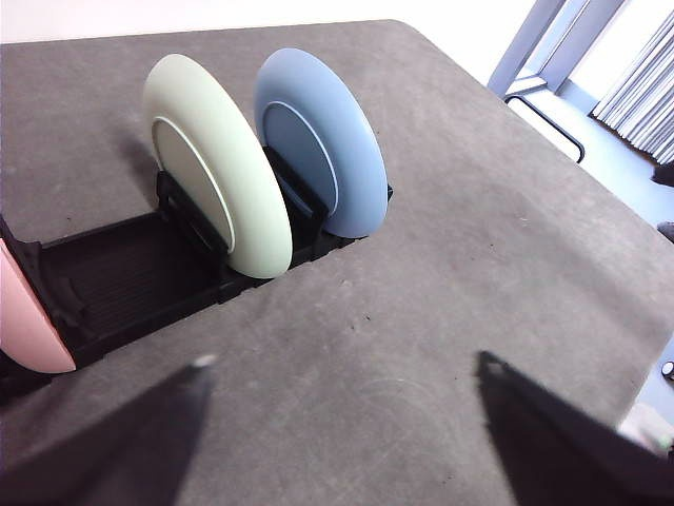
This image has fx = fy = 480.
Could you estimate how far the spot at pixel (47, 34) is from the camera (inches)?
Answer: 23.9
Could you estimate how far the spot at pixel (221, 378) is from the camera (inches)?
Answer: 16.1
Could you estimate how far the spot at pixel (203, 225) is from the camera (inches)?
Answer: 16.1
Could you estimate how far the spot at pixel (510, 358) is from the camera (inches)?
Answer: 21.2
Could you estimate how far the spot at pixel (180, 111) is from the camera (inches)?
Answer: 13.4
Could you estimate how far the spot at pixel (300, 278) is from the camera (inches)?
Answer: 20.1
